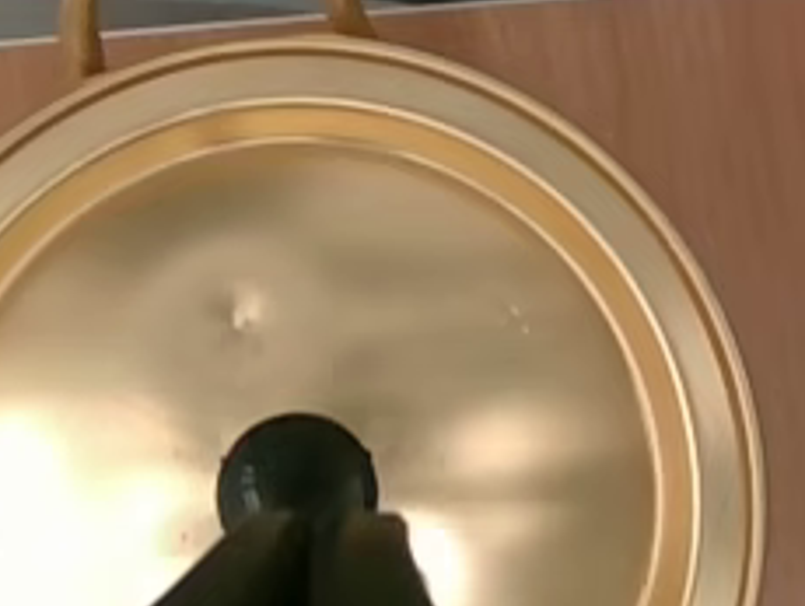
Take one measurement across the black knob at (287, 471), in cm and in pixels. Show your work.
True span ≈ 2.6 cm
Opposite edges: (217, 474), (371, 468)
Span in pixels = √((371 − 217)² + (474 − 468)²) = 154 px
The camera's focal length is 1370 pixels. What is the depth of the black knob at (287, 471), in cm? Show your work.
Depth = focal length × true span ÷ span in pixels = 1370 × 2.6 ÷ 154 = 23.1 cm
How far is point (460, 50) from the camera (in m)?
0.337
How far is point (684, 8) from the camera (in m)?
0.348
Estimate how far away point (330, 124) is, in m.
0.263
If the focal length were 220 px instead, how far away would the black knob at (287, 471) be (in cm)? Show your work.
Depth = focal length × true span ÷ span in pixels = 220 × 2.6 ÷ 154 = 3.7 cm
